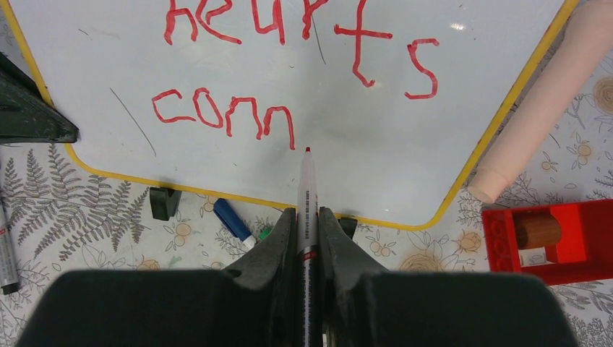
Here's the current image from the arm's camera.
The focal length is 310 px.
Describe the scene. A gripper holds a marker with a dark red tip over a white board with a yellow edge and red handwriting on it. The board lies on a cloth patterned with flowers and ferns. Around it are a pink cylinder, a red container with a brown object inside, and a blue object with a white end.
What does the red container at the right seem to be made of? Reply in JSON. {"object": "red container", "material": "plastic"}
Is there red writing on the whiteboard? Yes, there is red handwriting on the whiteboard.
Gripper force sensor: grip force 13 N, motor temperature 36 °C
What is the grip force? 13 N
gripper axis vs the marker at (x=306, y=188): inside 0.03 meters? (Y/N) Y
